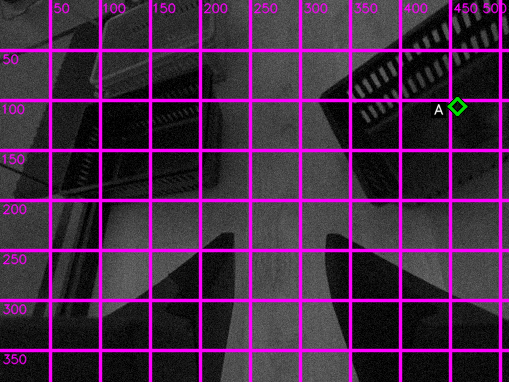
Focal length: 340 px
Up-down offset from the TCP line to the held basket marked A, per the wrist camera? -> The TCP, moving up or down in the tool frame to center on the held basket marked A, needs to go 28 mm up.
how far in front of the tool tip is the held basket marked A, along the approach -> Projected onto the approach axis, the distance from the fingertips to the held basket marked A comes to 186 mm.
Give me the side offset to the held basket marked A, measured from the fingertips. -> With respect to the gripper tips, the lateral displacement of the held basket marked A is 158 mm right.
